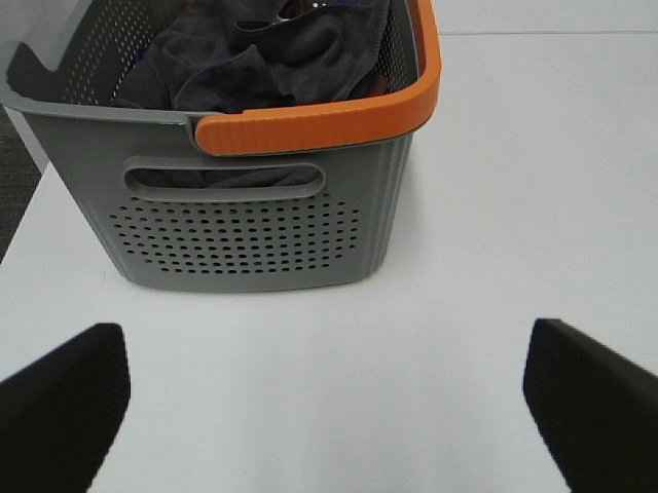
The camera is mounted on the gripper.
Input: Which has the lower depth value, the towel at pixel [279, 50] or the point at [168, 385]? Reply in plain English.
Output: The nearer to the camera, of the towel at pixel [279, 50] and the point at [168, 385], is the point at [168, 385].
Input: i need the depth for the point at [50, 364]
Reply in plain English.
Output: The camera depth at the point at [50, 364] is 0.095 m.
Input: In terms of distance from the camera, does the point at [227, 161] exceed the point at [618, 476]?
Output: Yes
Input: Need depth of the point at [615, 219] from the camera. Reply in plain English.
Output: Relative to the camera, the point at [615, 219] sits at a depth of 0.479 m.
Input: What's the as-the-crow-flies distance from the towel at pixel [279, 50] to the point at [389, 114]? Reply in plain English.
Output: Between the towel at pixel [279, 50] and the point at [389, 114], the distance is 0.287 m.
Input: checking depth order, the point at [277, 248] or the point at [389, 114] nearer the camera? Reply in plain English.
Output: Checking the point at [277, 248] against the point at [389, 114], the one with less depth is the point at [389, 114].
Input: What is the Euclidean distance between the point at [227, 161] and the point at [277, 248]? Reply in plain English.
Output: The Euclidean distance from the point at [227, 161] to the point at [277, 248] measures 0.097 m.
